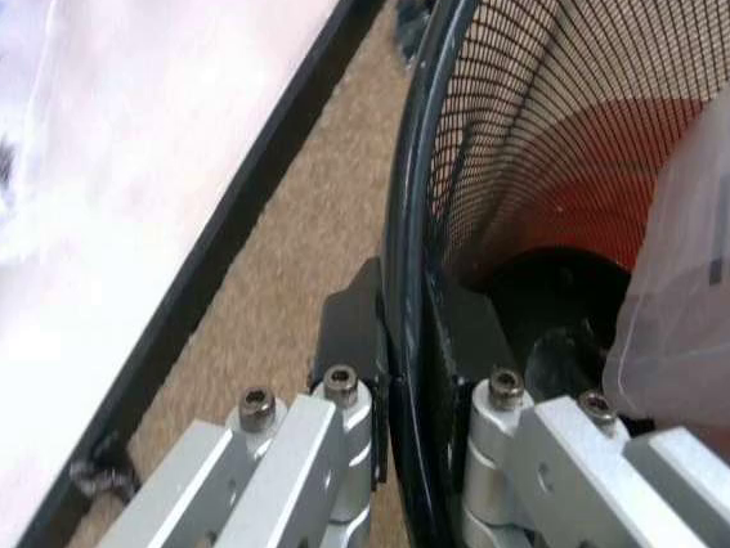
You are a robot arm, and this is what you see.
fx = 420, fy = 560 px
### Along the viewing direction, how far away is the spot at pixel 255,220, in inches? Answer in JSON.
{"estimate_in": 15.5}

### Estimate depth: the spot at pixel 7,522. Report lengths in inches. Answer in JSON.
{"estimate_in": 12.8}

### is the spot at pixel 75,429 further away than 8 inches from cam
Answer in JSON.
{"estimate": true}

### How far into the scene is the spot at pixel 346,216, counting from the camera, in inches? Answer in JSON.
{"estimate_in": 15.4}

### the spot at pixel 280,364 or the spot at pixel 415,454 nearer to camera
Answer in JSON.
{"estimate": "spot at pixel 415,454"}

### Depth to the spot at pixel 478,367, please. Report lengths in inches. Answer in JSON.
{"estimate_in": 3.5}

